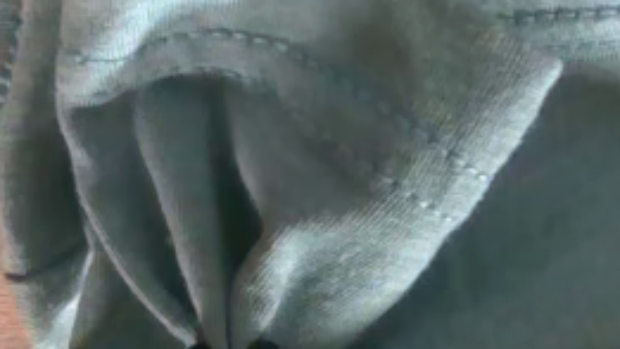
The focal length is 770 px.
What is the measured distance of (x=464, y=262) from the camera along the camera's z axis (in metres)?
0.135

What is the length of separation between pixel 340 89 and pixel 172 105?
0.081 ft

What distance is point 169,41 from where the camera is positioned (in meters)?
0.106

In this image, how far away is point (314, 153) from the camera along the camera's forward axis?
0.113m

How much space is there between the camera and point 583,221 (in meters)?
0.137

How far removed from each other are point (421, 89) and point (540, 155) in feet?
0.108

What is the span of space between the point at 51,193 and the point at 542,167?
0.269 ft

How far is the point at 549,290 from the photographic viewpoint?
139 millimetres

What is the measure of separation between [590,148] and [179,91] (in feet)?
0.228

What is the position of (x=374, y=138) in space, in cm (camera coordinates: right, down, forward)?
(0.9, -0.5, 11.2)

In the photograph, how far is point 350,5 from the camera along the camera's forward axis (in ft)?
0.350

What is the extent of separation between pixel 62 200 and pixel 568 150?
8.5 cm

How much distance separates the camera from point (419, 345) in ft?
0.450

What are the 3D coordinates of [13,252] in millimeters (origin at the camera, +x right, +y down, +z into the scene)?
(-51, 13, 129)

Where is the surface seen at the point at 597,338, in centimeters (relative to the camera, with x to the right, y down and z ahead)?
(5.1, 2.9, 14.5)

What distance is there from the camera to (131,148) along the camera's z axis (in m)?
0.114

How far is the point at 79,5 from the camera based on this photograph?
0.098 meters
